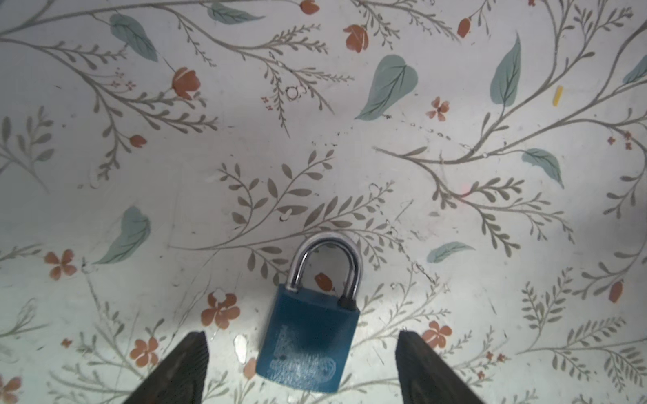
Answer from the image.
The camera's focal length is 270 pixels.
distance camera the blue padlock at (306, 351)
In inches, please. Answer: 4.6 in.
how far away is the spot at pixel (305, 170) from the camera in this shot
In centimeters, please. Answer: 12.4 cm.
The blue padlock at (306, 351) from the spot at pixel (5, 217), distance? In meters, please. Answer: 0.134 m.
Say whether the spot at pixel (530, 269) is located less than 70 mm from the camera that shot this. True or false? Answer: False.
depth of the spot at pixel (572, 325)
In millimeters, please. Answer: 157 mm.
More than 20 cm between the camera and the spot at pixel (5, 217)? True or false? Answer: False.
